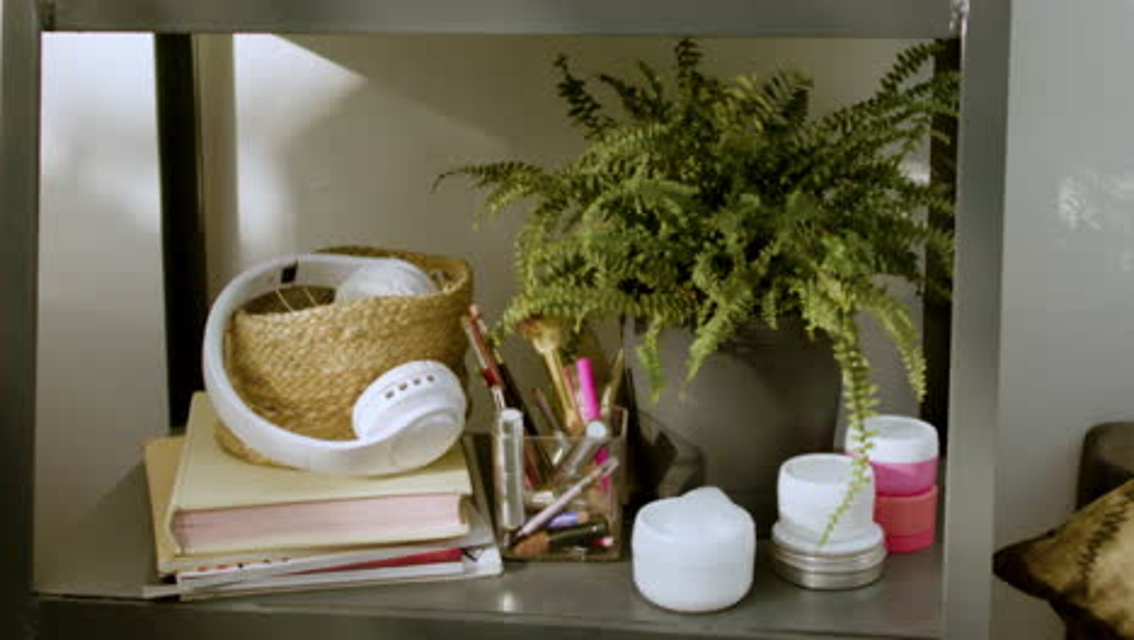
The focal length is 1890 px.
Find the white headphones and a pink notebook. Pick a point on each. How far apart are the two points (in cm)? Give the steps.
White headphones: pixel (379, 410), depth ≈ 129.3 cm
Pink notebook: pixel (304, 500), depth ≈ 128.5 cm
Difference in the image plane ≈ 7.9 cm
Depth difference = 129.3 − 128.5 = 0.8 cm
Distance = √(difference in the image plane² + depth difference²) = √(7.9² + 0.8²) = 7.9 cm
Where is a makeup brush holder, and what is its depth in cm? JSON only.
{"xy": [551, 483], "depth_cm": 133.5}
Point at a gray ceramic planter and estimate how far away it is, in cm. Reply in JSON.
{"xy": [737, 413], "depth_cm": 135.5}
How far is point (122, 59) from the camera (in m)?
1.59
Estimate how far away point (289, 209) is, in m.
1.64
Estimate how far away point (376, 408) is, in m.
1.29
